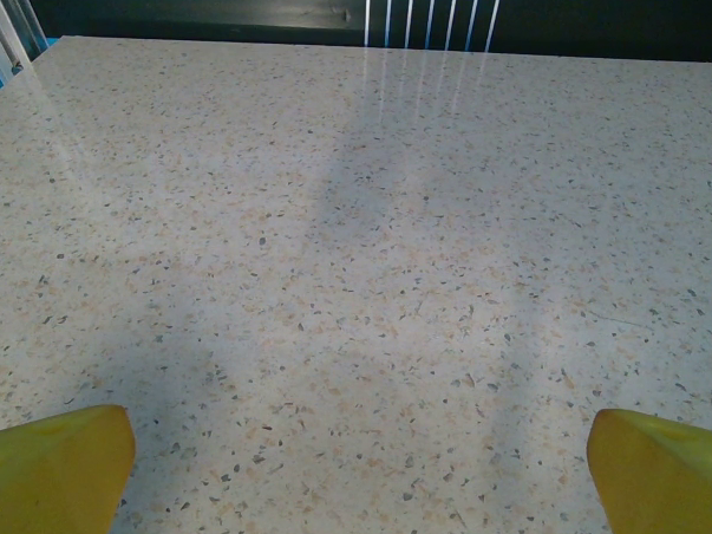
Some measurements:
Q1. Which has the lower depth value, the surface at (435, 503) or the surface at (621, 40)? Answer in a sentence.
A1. Measured from the camera, the closer of the surface at (435, 503) and the surface at (621, 40) is the surface at (435, 503).

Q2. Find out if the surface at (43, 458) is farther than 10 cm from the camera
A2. no

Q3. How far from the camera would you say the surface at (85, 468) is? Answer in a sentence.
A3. Looking through the camera, the surface at (85, 468) is about 8 cm away.

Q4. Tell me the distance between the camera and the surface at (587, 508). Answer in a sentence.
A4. The camera is separated from the surface at (587, 508) by 15 cm.

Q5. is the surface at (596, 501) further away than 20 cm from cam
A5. no

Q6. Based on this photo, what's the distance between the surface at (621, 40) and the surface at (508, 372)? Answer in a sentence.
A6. As the crow flies, the surface at (621, 40) to the surface at (508, 372) is 38 cm.

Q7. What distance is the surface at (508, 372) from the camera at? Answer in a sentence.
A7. From the lens, the surface at (508, 372) is about 19 cm away.

